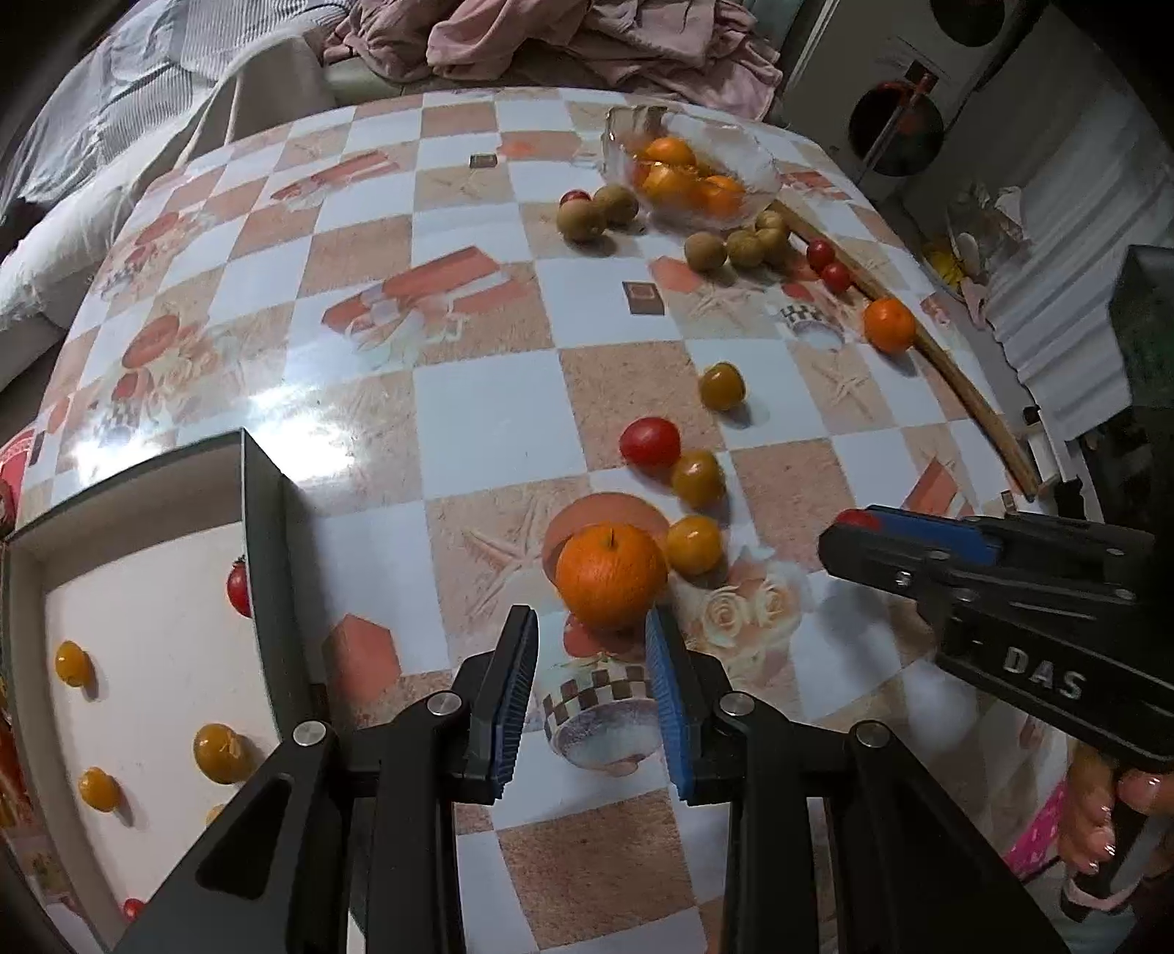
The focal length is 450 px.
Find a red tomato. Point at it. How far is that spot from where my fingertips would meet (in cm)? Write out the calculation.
Where the fingertips would meet: at (590, 618), depth ≈ 13.1 cm
Red tomato: at (650, 442), depth ≈ 17.3 cm
Ahead = object depth - fingertip depth = 17.3 - 13.1 = 4.2 cm
Right of the fingertips ≈ 2.3 cm
Down from the fingertips ≈ -5.8 cm
Distance = √(ahead² + right² + down²) = √(4.2² + 2.3² + (-5.8)²) = 7.5 cm
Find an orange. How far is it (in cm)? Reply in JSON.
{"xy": [890, 326], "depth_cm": 23.0}
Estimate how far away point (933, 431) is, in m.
0.24
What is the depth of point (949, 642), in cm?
7.1
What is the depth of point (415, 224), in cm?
21.9
